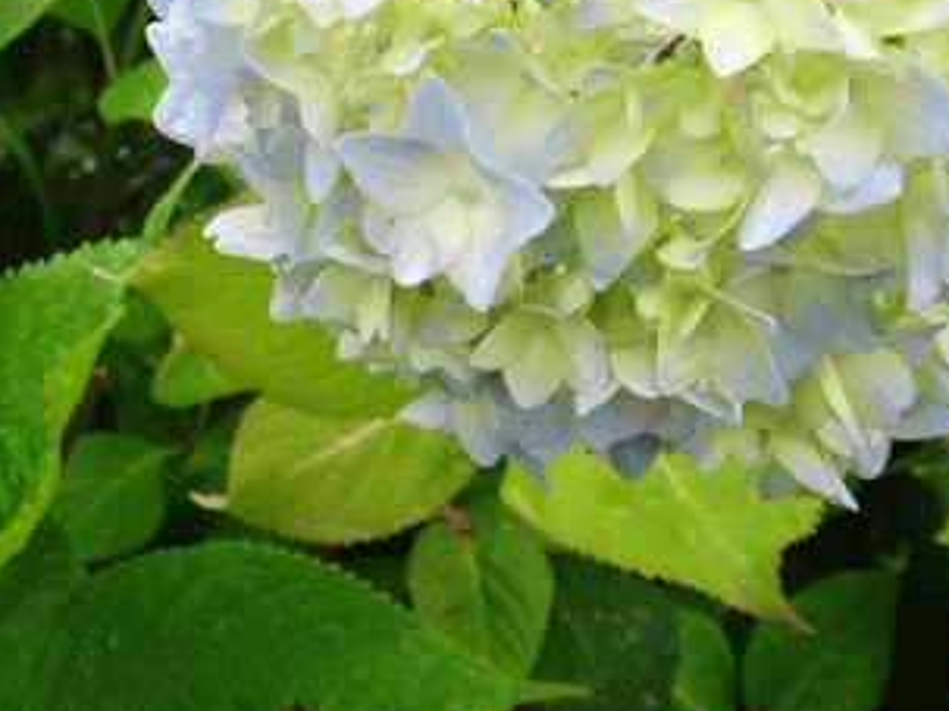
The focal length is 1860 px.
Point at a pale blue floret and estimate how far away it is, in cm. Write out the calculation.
Location: (443, 195)
Opposite edges: (399, 123), (499, 286)
Size in the image = √((499 - 399)² + (286 - 123)²) = 191 px
Physical size ≈ 2.6 cm
Distance = focal length × physical size / size in the image = 1860 × 2.6 / 191 = 25.3 cm
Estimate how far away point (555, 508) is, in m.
0.380
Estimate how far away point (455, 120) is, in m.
0.247
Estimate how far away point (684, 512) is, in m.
0.384
